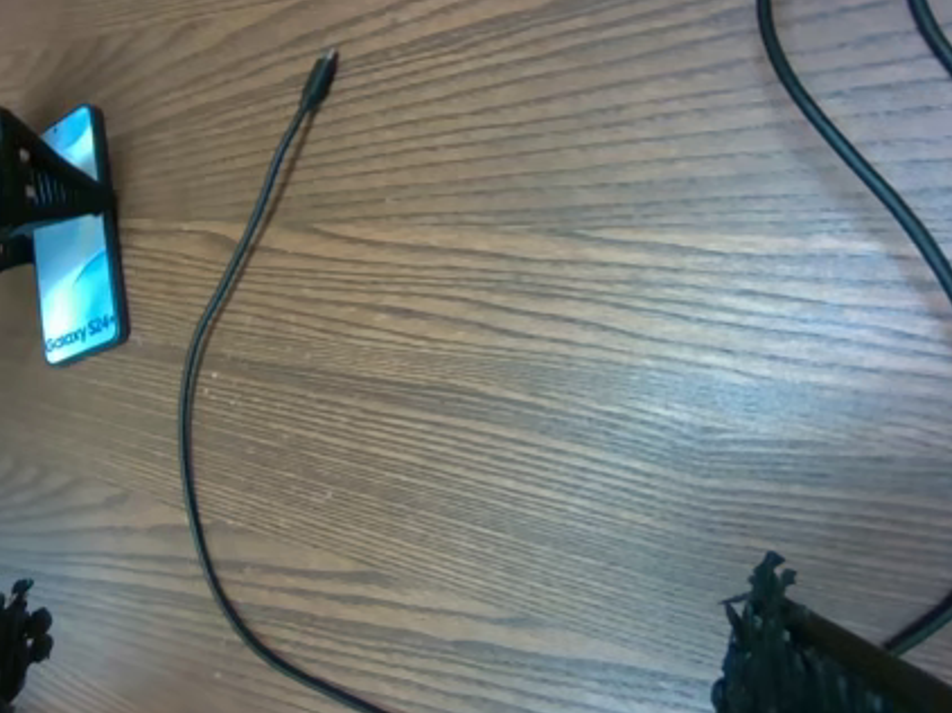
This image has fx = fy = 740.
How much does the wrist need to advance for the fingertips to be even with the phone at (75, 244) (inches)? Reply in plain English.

Along the tool axis, the phone at (75, 244) sits beyond the tool tip by 14.6in.

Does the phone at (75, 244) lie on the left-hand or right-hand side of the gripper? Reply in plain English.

Relative to the gripper, the phone at (75, 244) is on the left.

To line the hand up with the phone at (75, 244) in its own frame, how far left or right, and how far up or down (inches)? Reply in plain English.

The in-plane displacement from the gripper axis to the phone at (75, 244) amounts to 7.7in left and 2.2in down.

